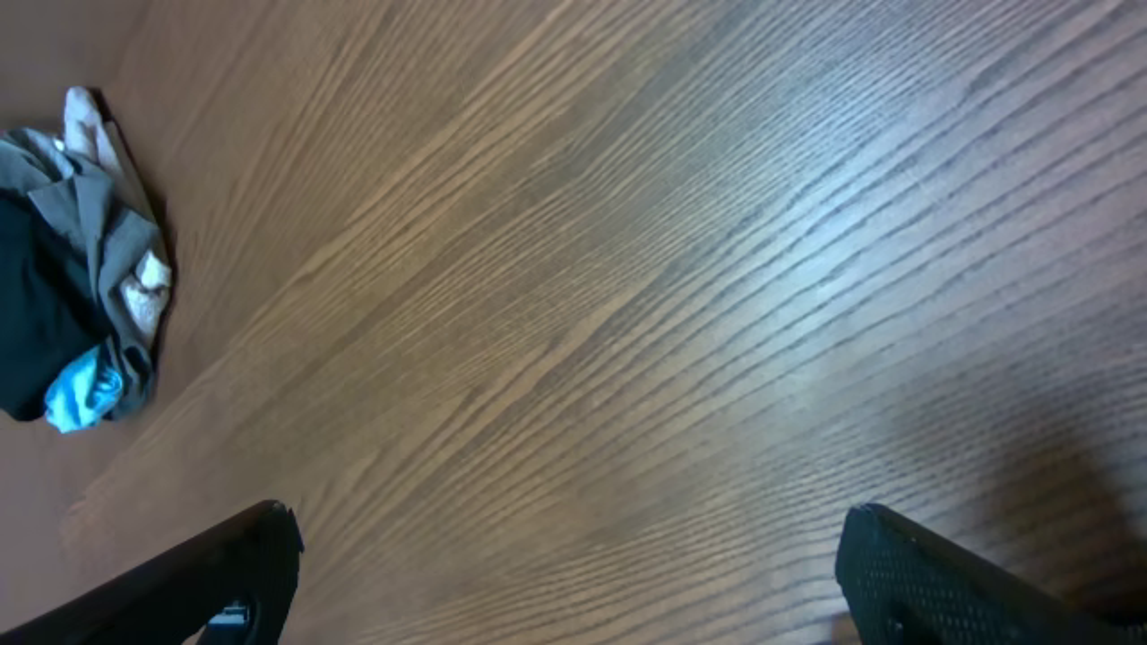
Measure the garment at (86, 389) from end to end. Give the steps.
Actual size ≈ 8.6 cm
Edges: (53, 423), (110, 366)
Size in the image = √((110 - 53)² + (423 - 366)²) = 81 px
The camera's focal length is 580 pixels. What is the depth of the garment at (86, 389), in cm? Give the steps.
Depth = focal length × actual size / size in the image = 580 × 8.6 / 81 = 61.6 cm
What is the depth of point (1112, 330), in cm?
21.2
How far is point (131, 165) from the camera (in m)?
0.617
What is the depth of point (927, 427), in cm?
24.6
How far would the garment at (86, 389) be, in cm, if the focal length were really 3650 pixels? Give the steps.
Depth = focal length × actual size / size in the image = 3650 × 8.6 / 81 = 387.5 cm
